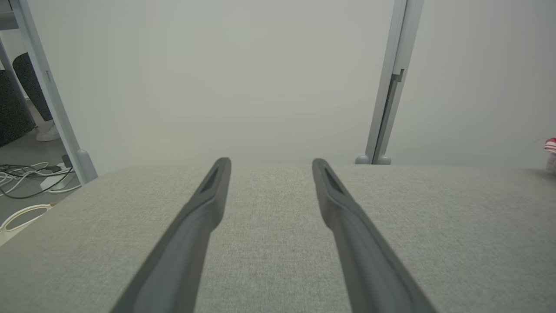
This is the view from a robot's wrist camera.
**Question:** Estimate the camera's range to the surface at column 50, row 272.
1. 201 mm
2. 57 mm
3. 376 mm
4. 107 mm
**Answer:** 1.

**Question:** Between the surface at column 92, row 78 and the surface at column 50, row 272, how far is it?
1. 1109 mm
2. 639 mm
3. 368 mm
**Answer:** 2.

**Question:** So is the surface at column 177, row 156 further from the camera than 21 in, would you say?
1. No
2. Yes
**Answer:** 2.

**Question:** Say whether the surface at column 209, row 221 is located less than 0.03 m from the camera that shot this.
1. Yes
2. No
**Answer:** 2.

